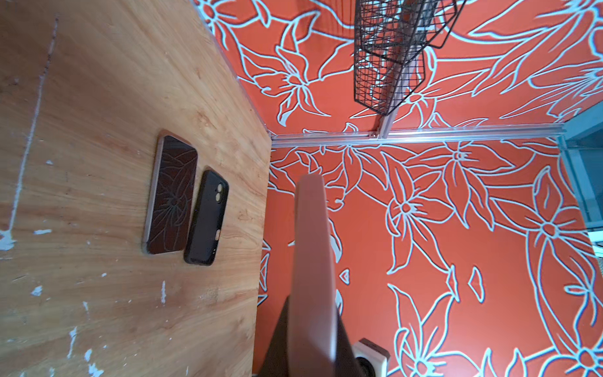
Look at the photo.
- Work out how far the black case near [207, 217] is from the camera's viewpoint.
- 39.3 cm
- Q: distance between the black case near [207, 217] and the spot at pixel [156, 286]?
- 12.4 cm
- Looking at this photo, what's the depth of the spot at pixel [265, 343]?
- 68.9 cm
- Distance, the spot at pixel [394, 360] to the spot at pixel [558, 292]?
- 47.0 cm
- hey which is further back, the spot at pixel [92, 131] or the spot at pixel [156, 286]
- The spot at pixel [156, 286]
- I'd like the distance from the camera to the spot at pixel [422, 152].
- 74.5 cm
- How far away does the spot at pixel [394, 360] sit from the point where this was shot?
- 61.8 cm
